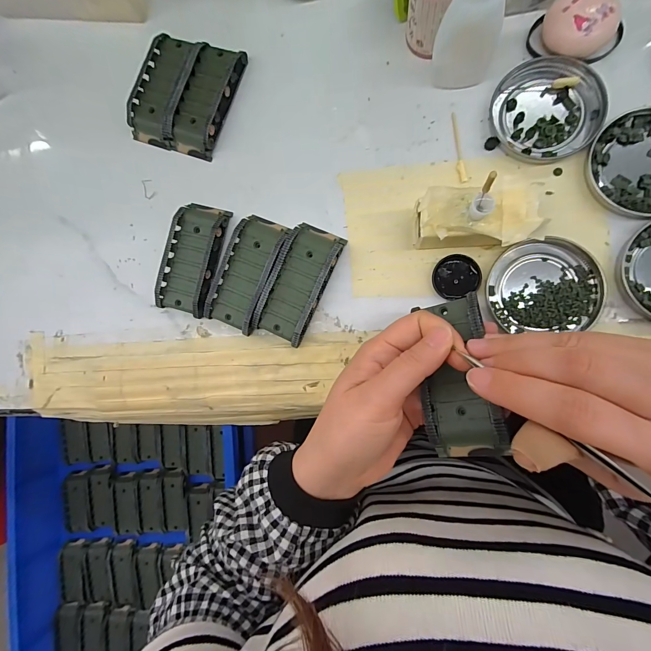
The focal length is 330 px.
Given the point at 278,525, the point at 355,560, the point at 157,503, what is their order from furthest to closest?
the point at 157,503 → the point at 278,525 → the point at 355,560

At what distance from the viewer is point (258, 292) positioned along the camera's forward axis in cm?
27.3

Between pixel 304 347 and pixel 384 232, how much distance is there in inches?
4.59

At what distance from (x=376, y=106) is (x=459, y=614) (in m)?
0.349

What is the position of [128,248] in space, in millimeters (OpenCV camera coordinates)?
(-188, -74, 317)

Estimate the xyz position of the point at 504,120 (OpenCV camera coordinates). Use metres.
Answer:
(0.143, -0.164, 0.265)

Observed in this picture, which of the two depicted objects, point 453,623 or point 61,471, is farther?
point 61,471

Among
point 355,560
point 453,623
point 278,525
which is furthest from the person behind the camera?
point 278,525

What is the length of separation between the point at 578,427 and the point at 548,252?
176 millimetres

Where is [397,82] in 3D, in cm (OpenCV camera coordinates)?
(6.1, -20.6, 28.2)

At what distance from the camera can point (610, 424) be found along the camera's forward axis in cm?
12.7

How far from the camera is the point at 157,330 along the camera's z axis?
1.008ft

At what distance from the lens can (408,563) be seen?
176mm

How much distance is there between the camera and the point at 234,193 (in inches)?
11.75

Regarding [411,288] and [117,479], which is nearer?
[411,288]

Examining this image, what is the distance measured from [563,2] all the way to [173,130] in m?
0.323

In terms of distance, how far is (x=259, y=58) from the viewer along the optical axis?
303mm

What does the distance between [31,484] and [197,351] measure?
1.572 ft

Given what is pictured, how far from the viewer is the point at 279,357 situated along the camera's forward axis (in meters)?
0.280

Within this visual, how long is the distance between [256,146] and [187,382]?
217 millimetres

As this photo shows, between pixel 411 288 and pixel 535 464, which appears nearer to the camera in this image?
pixel 535 464

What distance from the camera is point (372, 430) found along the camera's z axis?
182 millimetres

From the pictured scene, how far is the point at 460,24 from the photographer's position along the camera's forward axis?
0.751 feet
